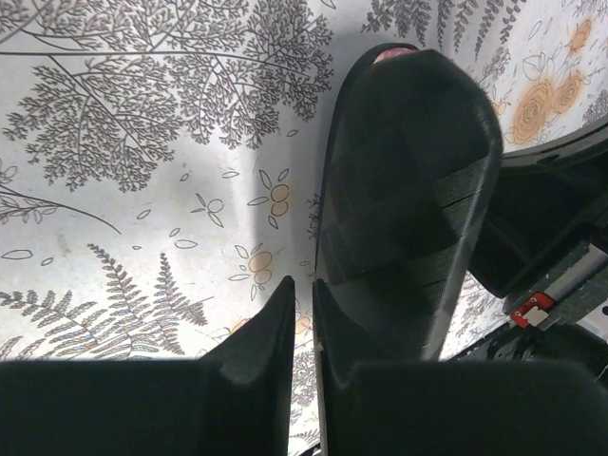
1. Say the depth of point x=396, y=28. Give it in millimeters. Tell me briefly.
Depth: 185 mm.
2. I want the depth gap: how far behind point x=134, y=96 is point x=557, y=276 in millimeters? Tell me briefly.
Approximately 22 mm.
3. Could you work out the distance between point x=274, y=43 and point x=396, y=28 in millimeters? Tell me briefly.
Around 63 mm, point to point.
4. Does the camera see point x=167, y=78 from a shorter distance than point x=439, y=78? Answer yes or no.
No.
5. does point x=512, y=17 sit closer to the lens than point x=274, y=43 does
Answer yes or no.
No.
